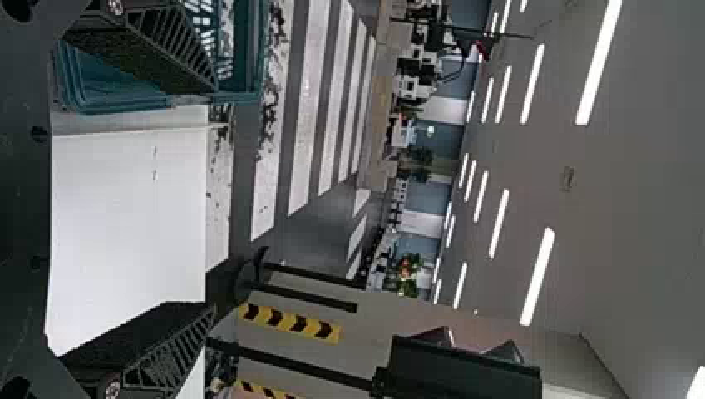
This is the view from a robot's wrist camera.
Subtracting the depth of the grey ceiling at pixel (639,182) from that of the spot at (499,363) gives -0.86 m.
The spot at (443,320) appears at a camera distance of 2.93 m.
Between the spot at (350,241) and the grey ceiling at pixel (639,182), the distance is 5.06 m.
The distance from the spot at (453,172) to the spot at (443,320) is 10.67 m.
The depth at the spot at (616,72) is 3.20 m.
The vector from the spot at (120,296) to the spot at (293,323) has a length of 2.20 m.
